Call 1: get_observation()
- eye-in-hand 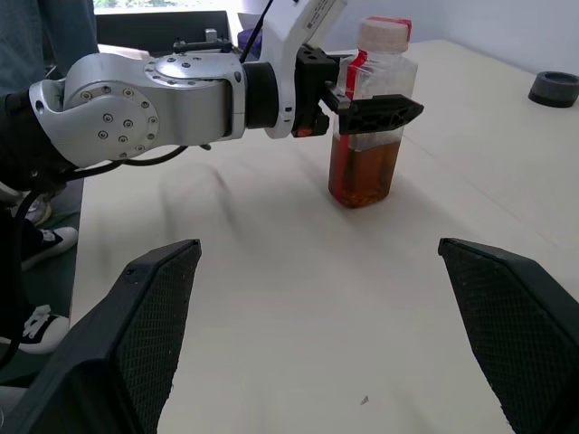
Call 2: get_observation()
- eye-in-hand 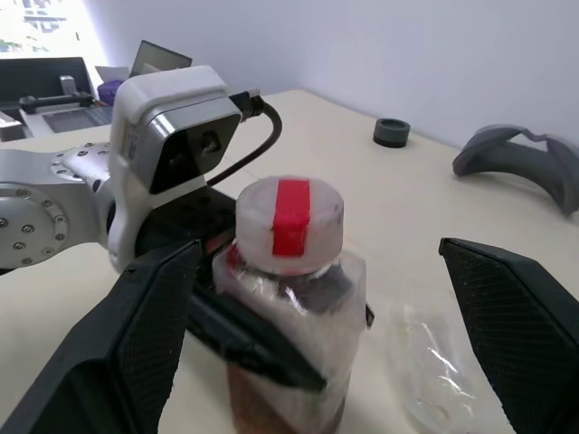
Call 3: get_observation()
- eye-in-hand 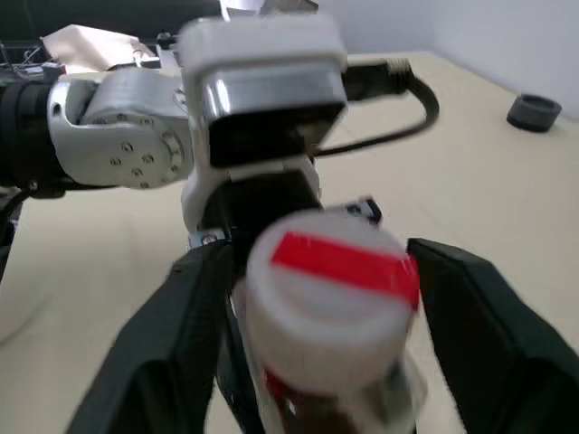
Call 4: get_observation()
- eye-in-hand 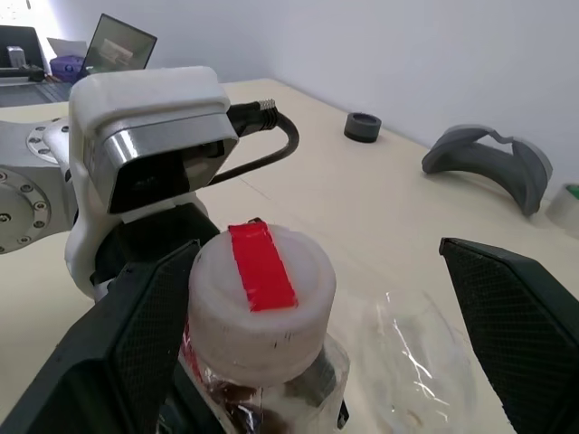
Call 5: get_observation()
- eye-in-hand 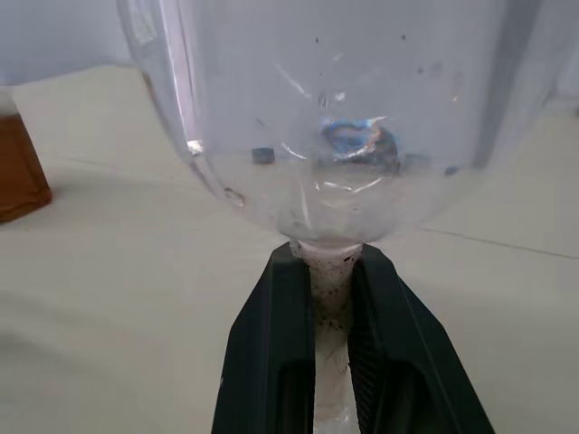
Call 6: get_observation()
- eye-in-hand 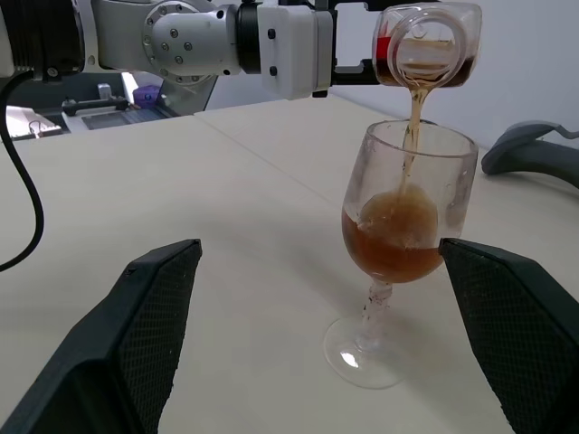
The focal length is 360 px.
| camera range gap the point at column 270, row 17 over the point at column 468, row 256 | 11.5 cm |
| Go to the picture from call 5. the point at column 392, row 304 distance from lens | 6.6 cm |
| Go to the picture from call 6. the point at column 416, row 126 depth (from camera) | 18.9 cm |
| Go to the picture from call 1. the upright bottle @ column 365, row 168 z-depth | 31.9 cm |
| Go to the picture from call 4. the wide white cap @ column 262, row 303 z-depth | 8.4 cm |
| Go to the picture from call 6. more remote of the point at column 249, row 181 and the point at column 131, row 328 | The point at column 249, row 181 |
